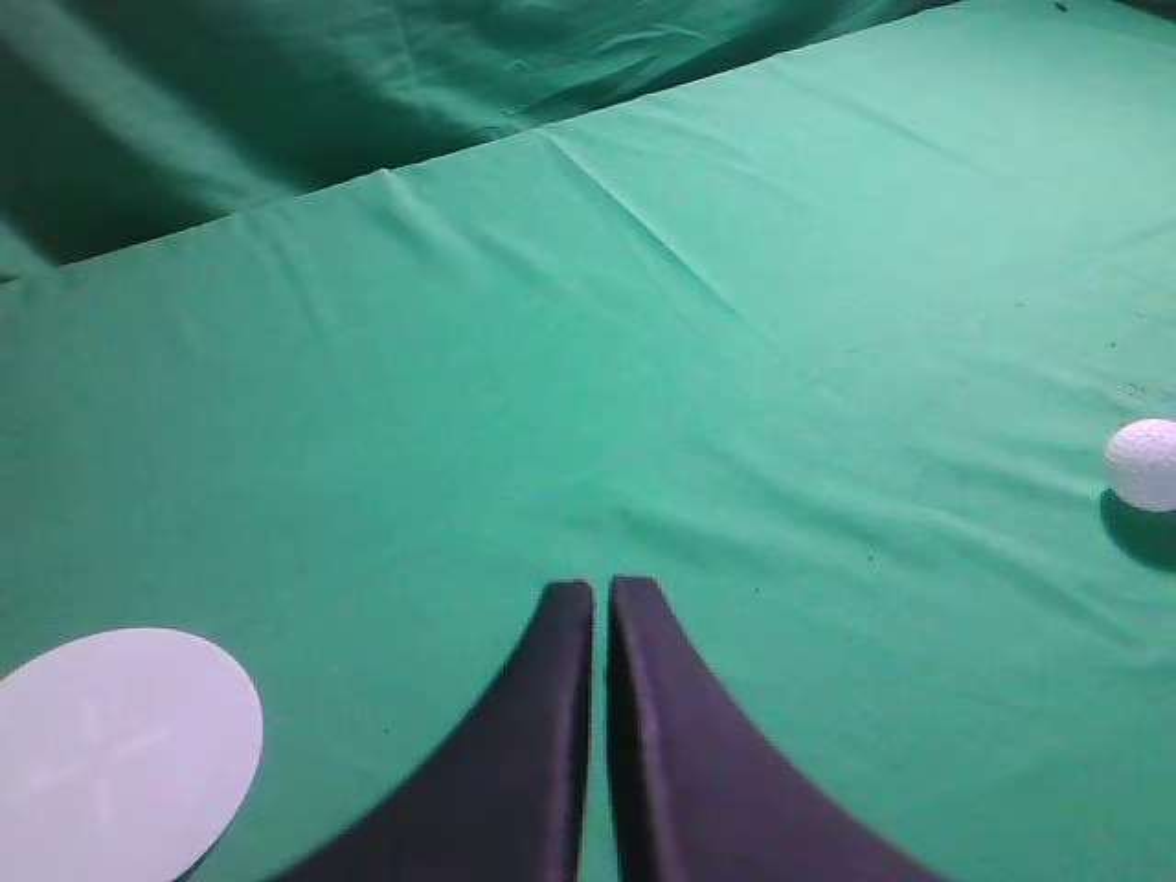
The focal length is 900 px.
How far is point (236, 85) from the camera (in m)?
0.65
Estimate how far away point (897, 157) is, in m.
0.66
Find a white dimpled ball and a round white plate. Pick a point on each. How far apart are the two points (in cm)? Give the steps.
White dimpled ball: pixel (1142, 451), depth ~ 39.0 cm
Round white plate: pixel (129, 726), depth ~ 35.8 cm
Gap across the image ~ 42.9 cm
Depth gap = 39.0 - 35.8 = 3.2 cm
Distance = sqrt(gap across the image**2 + depth gap**2) = sqrt(42.9**2 + 3.2**2) = 43.0 cm
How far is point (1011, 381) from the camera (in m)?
0.47
